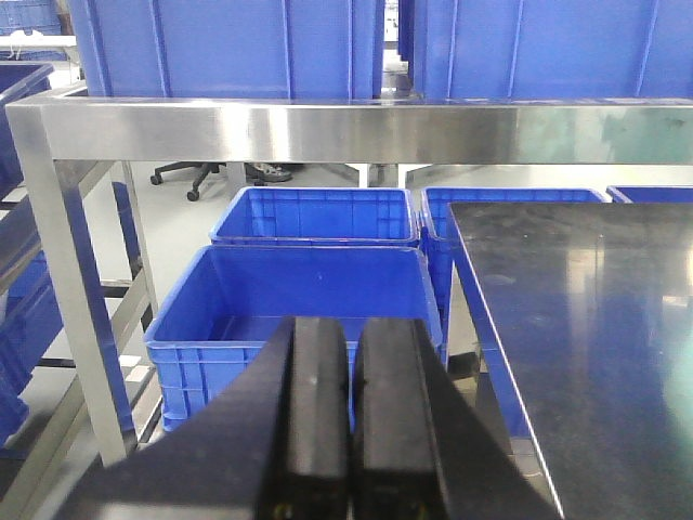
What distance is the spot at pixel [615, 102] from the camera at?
52.4 cm.
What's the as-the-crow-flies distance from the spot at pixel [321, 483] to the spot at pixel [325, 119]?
47.5 cm.
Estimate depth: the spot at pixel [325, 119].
52.8 cm.
